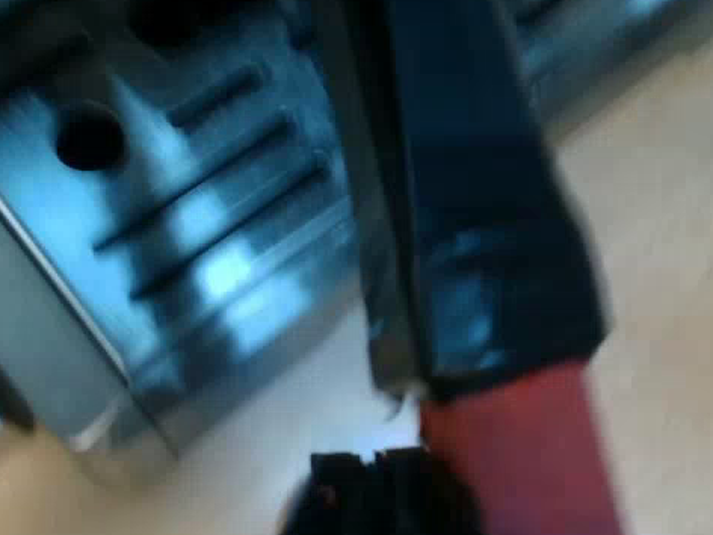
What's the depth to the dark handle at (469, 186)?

About 109 millimetres.

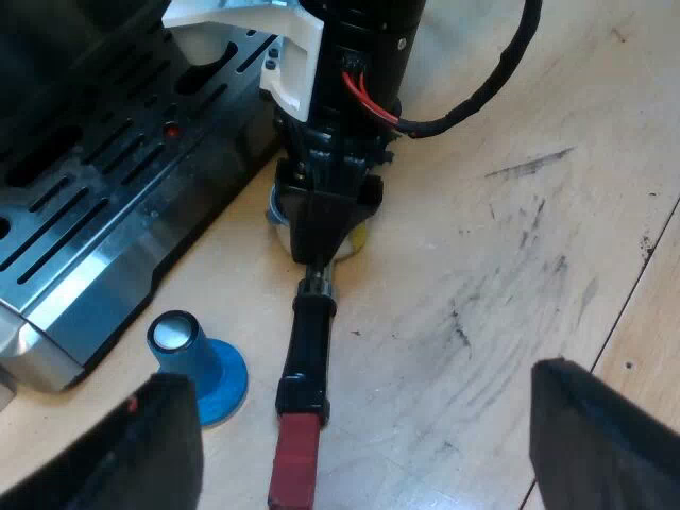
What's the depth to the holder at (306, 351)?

About 349 millimetres.

